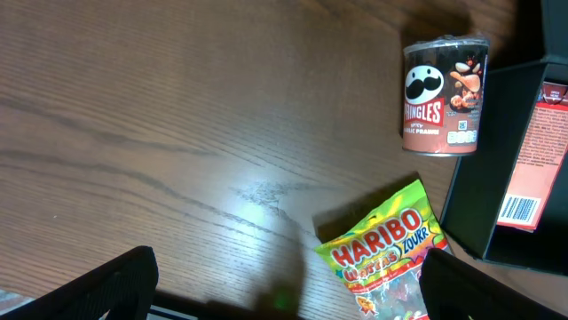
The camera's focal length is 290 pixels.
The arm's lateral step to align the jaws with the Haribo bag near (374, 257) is 4 inches right.
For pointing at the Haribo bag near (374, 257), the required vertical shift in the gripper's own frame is down.
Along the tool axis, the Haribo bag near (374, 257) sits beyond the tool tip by 7 inches.
